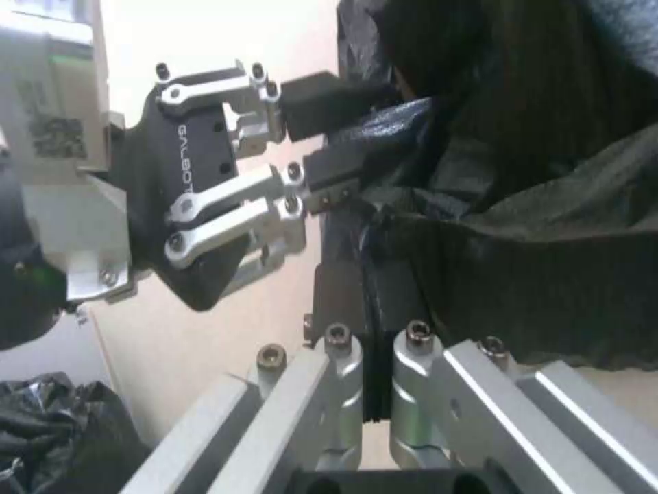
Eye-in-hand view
the point at (210, 29) range from camera: 45.0 centimetres
the point at (133, 455)/the point at (296, 300) farther from lens: the point at (133, 455)
far object the point at (208, 32) vs the point at (253, 339): the point at (253, 339)
spatial distance the point at (296, 300) to the point at (133, 455): 71.5 centimetres
the point at (211, 367) observed depth: 69.1 centimetres
the point at (39, 468) depth: 73.1 centimetres
